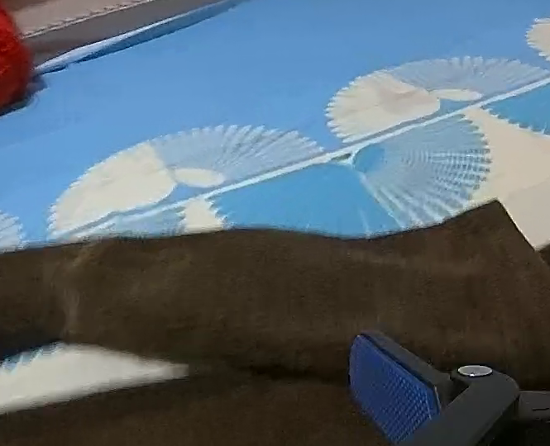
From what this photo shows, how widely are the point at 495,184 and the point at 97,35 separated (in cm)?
89.6

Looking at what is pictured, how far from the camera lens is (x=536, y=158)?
1.687 feet

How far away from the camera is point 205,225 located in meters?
0.523

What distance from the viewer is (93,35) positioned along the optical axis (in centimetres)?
114.3

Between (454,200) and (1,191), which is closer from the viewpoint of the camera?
(454,200)

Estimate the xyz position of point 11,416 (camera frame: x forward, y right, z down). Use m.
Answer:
(0.328, -0.151, 0.116)

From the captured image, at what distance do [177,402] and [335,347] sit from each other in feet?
0.300

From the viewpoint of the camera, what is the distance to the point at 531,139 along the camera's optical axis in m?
0.545

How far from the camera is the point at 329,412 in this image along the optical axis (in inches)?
12.01

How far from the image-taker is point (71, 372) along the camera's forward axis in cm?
35.5

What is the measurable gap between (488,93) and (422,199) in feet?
0.702

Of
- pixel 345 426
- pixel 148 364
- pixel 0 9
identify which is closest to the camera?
pixel 345 426

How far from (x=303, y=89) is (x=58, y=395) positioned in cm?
50.7

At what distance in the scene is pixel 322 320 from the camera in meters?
0.326

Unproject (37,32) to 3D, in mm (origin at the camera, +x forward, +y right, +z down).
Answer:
(1273, -526, -431)

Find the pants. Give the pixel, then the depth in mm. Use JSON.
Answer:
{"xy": [300, 305], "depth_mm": 340}

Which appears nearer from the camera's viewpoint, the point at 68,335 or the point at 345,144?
the point at 68,335

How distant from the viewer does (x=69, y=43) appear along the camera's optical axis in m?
1.123
